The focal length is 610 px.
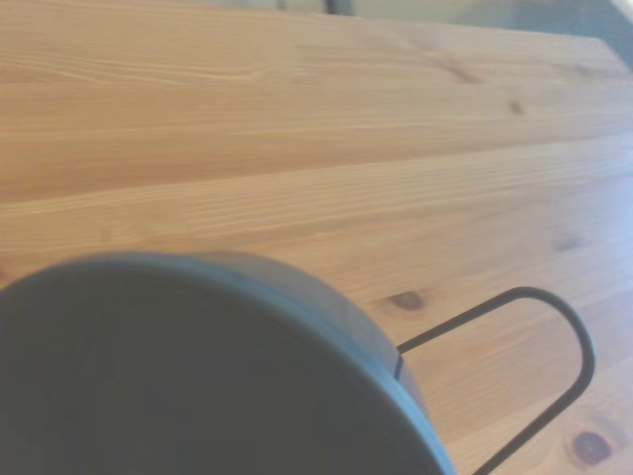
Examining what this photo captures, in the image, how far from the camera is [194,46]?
443 millimetres

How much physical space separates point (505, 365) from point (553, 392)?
3.6 centimetres

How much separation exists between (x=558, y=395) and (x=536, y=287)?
8.5 cm

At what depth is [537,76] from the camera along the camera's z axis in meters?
0.659

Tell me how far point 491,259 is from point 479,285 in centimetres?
3.1

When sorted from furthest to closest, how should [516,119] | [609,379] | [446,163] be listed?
1. [516,119]
2. [446,163]
3. [609,379]

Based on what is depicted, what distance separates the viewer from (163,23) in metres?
0.443

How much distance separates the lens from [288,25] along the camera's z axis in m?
0.512

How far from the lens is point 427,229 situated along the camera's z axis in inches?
17.24

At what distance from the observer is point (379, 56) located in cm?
54.5

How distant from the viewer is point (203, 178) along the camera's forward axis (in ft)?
1.230

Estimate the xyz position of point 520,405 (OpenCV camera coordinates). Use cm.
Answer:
(12.7, 10.2, 37.9)

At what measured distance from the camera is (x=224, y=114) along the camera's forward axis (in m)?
0.416

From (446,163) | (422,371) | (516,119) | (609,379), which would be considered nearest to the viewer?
(422,371)

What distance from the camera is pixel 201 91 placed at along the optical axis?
419mm

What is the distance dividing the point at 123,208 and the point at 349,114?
20.9 cm

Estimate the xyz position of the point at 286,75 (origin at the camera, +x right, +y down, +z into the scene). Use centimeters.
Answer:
(-2.2, -12.7, 47.0)

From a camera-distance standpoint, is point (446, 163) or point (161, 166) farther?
point (446, 163)

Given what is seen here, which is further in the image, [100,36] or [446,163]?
[446,163]

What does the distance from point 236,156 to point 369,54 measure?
0.205 meters

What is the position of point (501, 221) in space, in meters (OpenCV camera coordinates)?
(0.147, -0.015, 0.481)

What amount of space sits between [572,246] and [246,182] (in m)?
0.281

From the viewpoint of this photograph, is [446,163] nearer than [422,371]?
No
